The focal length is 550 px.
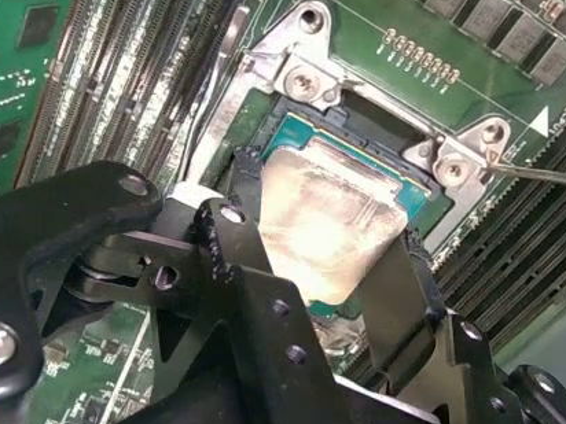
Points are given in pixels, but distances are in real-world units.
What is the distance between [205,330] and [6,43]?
7.0cm

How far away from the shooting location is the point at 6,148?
0.133 meters

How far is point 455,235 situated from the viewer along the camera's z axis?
0.529ft

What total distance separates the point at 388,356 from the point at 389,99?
0.063 m

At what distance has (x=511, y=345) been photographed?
0.181m

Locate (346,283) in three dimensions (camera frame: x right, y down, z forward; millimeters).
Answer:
(18, 21, 156)

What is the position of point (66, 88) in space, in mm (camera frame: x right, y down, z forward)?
(-54, -31, 138)

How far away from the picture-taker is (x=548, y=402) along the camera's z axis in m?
0.104

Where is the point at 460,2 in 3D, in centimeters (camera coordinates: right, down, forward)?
(4.0, -4.8, 12.7)

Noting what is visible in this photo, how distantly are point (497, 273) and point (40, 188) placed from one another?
13.3 centimetres

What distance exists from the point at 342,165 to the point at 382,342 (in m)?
0.046

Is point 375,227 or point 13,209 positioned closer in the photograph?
point 13,209

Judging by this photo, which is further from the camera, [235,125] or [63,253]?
[235,125]

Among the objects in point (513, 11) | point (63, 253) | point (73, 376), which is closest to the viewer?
point (63, 253)

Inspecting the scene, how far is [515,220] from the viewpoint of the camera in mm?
156

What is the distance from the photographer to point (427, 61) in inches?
5.33

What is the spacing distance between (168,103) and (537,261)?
0.117 meters

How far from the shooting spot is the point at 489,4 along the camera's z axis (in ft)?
0.413

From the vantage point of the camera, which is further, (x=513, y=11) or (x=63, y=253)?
(x=513, y=11)

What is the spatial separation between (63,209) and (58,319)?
1.9 cm

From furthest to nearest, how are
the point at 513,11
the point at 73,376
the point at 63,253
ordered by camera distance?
the point at 73,376 → the point at 513,11 → the point at 63,253

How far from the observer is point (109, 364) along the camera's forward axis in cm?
19.2

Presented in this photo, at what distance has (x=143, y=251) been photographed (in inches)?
3.91
